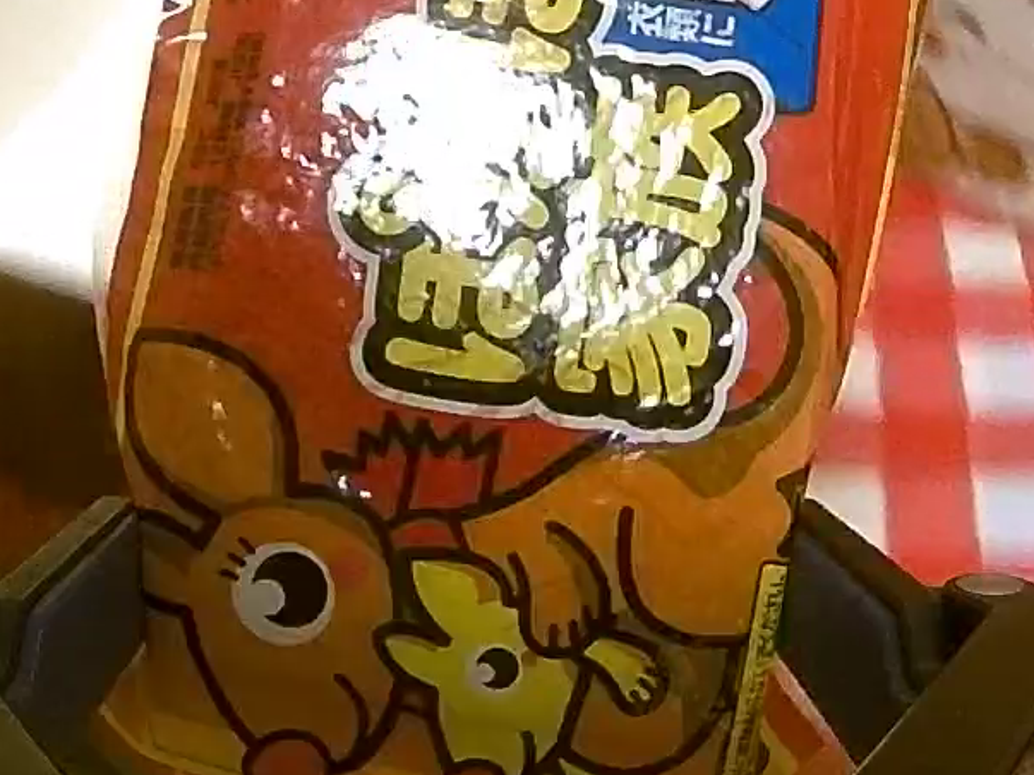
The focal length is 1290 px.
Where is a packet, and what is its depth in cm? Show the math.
Location: (523, 138)
Endpoints: (125, 226), (846, 351)
Span in the image = sqrt((846 - 125)^2 + (351 - 226)^2) = 732 px
Physical span ≈ 7.9 cm
Depth = focal length * physical span / span in the image = 1290 * 7.9 / 732 = 13.9 cm
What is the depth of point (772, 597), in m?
0.126
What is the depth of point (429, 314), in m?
0.132
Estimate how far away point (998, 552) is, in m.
0.337
